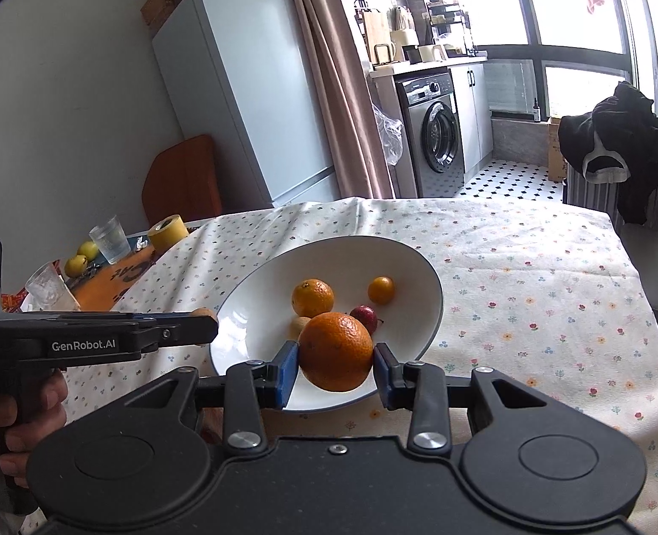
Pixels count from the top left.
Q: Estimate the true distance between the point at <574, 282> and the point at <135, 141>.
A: 1.527 m
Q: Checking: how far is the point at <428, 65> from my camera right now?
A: 1.447 m
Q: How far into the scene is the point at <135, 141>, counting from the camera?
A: 1.132 m
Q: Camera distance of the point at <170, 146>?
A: 1.254 m
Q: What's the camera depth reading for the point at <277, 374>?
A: 0.096 m
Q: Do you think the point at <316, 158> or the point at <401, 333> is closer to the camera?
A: the point at <401, 333>
